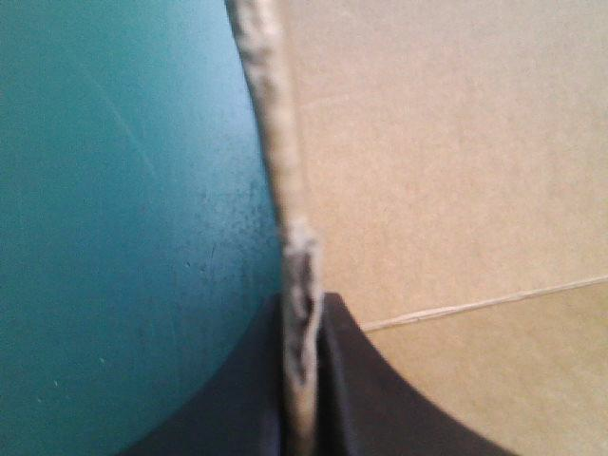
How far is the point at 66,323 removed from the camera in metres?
0.29

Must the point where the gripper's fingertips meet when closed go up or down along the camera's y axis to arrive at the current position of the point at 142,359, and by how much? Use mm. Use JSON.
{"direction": "down", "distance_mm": 65}

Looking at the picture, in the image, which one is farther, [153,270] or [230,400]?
[153,270]

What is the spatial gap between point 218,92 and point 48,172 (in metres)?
0.12

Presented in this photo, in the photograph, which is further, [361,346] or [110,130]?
[110,130]

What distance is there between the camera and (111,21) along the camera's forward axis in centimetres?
31.7

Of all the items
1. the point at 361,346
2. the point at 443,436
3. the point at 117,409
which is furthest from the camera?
the point at 117,409

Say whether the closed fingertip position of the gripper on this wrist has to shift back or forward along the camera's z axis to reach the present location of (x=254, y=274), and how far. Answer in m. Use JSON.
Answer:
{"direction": "forward", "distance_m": 0.183}

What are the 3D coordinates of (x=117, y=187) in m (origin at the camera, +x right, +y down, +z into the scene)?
(-0.118, -0.011, 0.305)

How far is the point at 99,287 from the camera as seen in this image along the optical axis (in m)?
0.30

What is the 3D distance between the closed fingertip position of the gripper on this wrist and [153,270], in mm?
204

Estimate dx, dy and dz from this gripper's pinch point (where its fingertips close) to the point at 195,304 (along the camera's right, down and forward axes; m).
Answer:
(-0.068, 0.032, 0.179)

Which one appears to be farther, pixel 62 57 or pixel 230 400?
pixel 62 57

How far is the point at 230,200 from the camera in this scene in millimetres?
308

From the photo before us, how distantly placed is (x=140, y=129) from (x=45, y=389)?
17.1 cm

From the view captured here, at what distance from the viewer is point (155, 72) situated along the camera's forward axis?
1.033 feet

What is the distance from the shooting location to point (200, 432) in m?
0.06

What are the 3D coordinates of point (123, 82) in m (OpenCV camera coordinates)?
(-0.117, -0.081, 0.313)

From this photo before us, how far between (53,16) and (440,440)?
0.35m

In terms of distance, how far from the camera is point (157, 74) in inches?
12.39

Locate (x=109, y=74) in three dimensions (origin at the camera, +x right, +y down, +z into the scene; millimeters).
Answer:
(-126, -86, 313)

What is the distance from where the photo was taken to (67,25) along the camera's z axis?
1.035 ft

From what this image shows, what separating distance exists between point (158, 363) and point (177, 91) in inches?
6.92

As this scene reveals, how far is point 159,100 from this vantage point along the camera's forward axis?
0.31m

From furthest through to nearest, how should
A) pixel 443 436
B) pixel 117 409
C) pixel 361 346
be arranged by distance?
1. pixel 117 409
2. pixel 361 346
3. pixel 443 436

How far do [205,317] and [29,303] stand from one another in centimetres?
10.9
